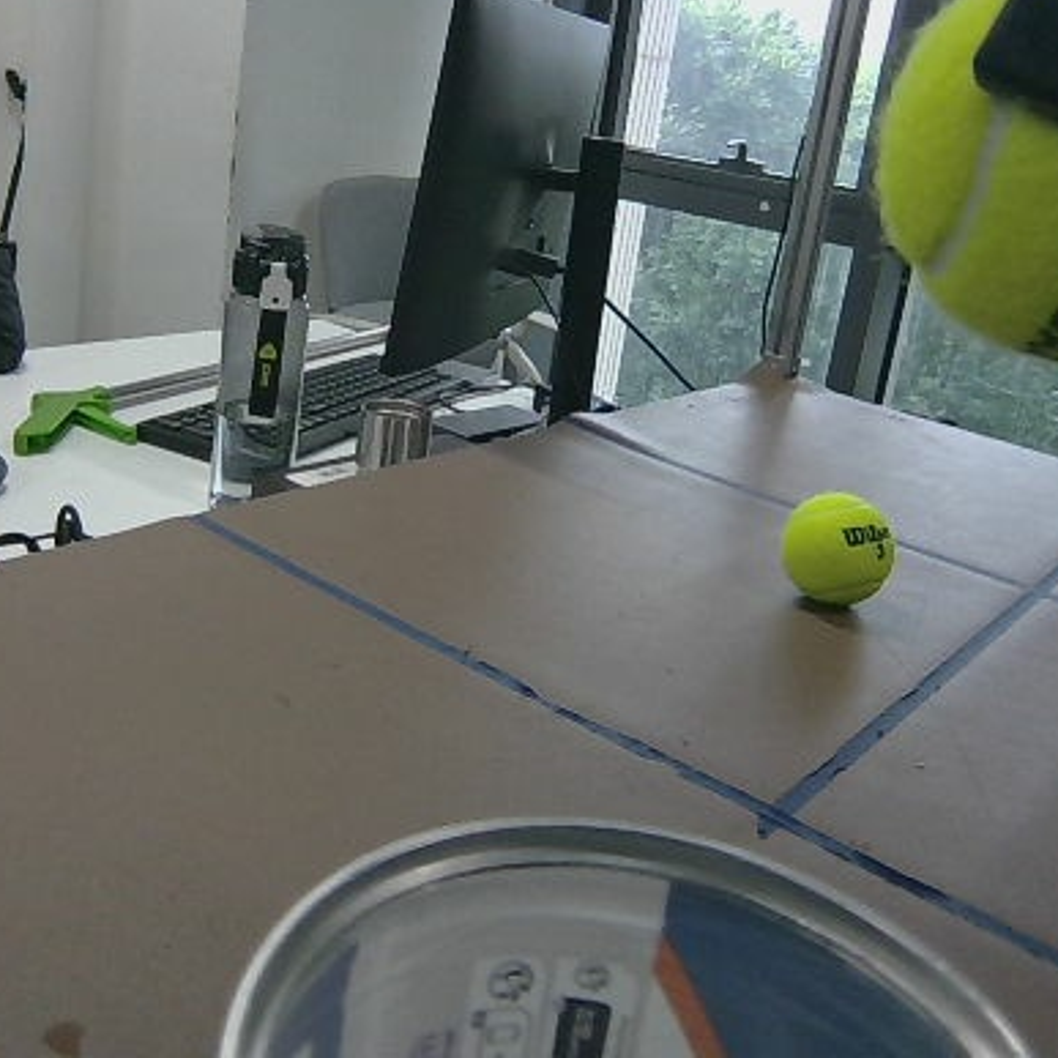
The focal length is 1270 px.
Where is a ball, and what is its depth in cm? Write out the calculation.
Pixel: (843, 550)
Edges: (783, 549), (895, 549)
Size in pixels = 895 - 783 = 112 px
True size ≈ 6.5 cm
Depth = focal length × true size / size in pixels = 1270 × 6.5 / 112 = 73.7 cm
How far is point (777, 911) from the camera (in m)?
0.48
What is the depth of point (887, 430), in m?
1.24
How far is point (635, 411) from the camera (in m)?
1.17
